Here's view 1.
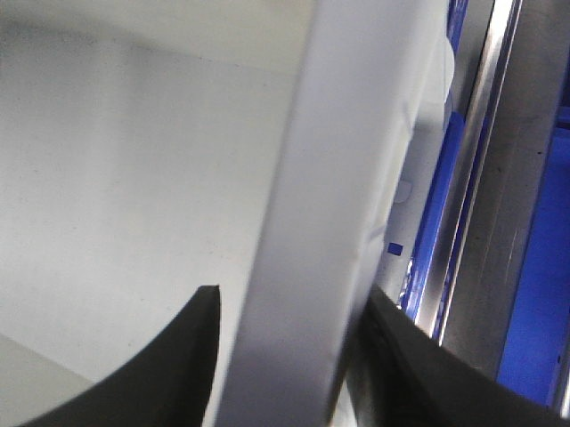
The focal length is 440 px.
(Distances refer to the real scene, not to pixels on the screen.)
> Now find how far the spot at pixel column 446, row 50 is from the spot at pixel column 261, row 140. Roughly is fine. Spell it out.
Fifteen centimetres.
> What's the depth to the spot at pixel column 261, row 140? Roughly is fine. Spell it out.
Thirty centimetres.
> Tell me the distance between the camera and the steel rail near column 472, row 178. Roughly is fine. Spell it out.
Thirty centimetres.
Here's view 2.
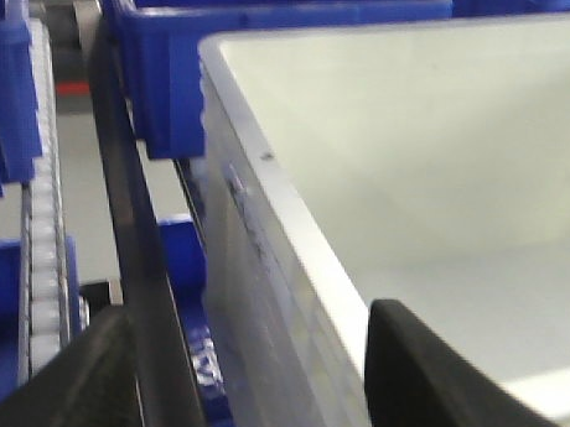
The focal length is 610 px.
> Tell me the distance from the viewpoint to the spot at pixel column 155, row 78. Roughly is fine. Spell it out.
Sixty centimetres.
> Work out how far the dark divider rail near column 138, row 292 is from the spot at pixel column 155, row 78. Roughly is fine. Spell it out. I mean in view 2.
Twenty-three centimetres.
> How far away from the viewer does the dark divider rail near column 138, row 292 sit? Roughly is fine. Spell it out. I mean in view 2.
Forty-eight centimetres.
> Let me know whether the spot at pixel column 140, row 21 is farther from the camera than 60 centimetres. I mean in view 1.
No.
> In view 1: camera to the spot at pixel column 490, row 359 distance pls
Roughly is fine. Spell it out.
Twenty-eight centimetres.
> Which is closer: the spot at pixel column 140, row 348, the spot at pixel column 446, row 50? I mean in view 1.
The spot at pixel column 446, row 50.
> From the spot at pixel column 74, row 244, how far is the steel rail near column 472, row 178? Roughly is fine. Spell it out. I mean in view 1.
Thirty centimetres.
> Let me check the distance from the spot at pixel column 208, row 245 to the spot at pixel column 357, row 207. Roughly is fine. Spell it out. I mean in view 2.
Twelve centimetres.
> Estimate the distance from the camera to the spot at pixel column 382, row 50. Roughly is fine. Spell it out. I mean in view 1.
Seven centimetres.
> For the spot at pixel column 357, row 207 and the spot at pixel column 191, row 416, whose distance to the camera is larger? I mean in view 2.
The spot at pixel column 357, row 207.
